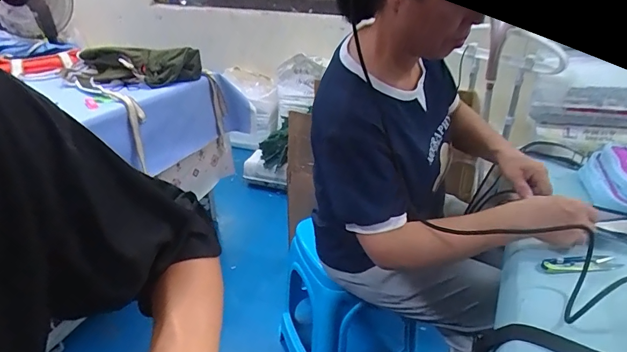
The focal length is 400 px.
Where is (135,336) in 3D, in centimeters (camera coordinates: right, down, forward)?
(-63.4, 57.1, 141.3)

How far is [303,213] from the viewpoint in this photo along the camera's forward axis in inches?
56.44

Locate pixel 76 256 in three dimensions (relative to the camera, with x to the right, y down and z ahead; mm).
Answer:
(-173, 59, 289)

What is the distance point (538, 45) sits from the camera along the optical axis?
50.98 inches

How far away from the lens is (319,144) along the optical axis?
2.186 ft

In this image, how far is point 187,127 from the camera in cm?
140.9

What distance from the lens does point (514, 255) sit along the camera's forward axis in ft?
1.92

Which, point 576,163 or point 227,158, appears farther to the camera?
point 227,158

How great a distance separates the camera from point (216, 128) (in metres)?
1.56

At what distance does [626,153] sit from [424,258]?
16.96 inches

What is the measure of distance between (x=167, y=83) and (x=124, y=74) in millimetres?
173

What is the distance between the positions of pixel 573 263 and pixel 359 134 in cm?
35.0

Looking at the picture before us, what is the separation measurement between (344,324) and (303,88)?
1568mm

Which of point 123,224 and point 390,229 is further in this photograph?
point 390,229

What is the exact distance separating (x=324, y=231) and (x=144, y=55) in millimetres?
1015

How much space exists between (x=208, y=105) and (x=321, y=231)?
0.83 metres

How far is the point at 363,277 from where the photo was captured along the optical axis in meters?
0.81

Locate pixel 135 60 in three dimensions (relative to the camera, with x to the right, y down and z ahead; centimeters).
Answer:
(-62.5, -40.3, 138.9)

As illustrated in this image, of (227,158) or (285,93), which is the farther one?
(285,93)

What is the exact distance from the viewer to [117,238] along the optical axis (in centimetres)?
29.7

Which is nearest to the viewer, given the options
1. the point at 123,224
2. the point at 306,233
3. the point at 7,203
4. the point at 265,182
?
the point at 7,203

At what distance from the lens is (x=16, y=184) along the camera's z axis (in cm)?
23.7

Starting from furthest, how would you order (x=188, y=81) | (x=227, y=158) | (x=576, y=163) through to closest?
(x=227, y=158) > (x=188, y=81) > (x=576, y=163)
